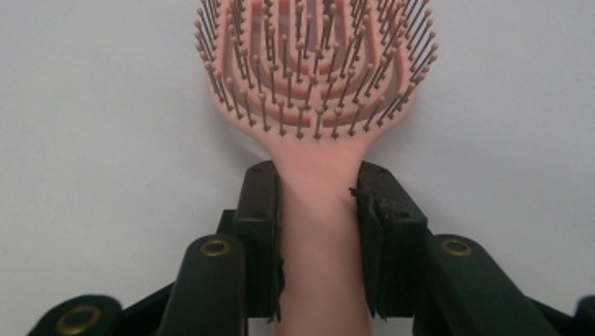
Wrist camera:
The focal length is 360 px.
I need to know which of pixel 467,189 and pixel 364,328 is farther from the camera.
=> Pixel 467,189 lies farther out.
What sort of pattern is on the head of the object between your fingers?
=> It has curved bands nested inside one another, with gaps between them.
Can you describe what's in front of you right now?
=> A pink hairbrush with dark bristles lies on a plain, pale surface, with the top of its head cut off by the edge of the view. My black gripper fingers are on either side of its handle. Nothing else is in view.
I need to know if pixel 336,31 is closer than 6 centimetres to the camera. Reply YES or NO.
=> NO
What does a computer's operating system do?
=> It manages the computer's hardware and lets other programs run on it.
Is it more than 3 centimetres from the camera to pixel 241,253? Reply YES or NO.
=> YES
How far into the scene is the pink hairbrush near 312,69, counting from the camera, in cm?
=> It's roughly 9.2 centimetres from the lens.
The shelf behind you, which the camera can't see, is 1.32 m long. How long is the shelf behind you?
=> 1.32 m
